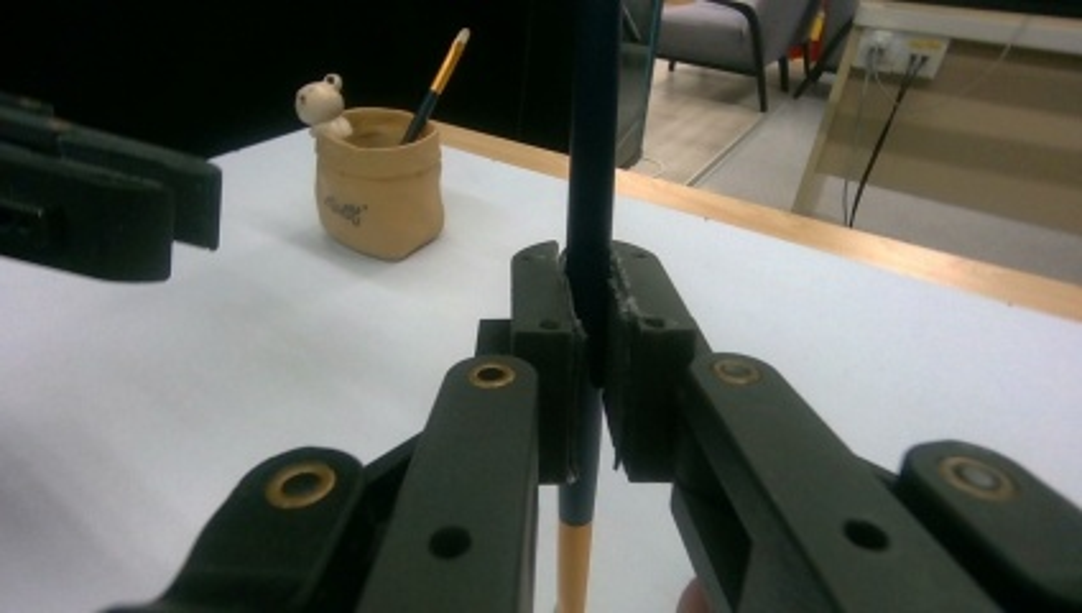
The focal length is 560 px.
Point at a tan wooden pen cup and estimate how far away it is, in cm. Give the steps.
Position in the image: (376, 174)
Opposite edges: (317, 183), (437, 183)
Size in the image = 437 − 317 = 120 px
Physical size ≈ 7.5 cm
Distance = focal length × physical size ÷ size in the image = 560 × 7.5 ÷ 120 = 35.0 cm
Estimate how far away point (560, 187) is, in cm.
46.5
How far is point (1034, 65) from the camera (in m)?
1.136
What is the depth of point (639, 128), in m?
2.099
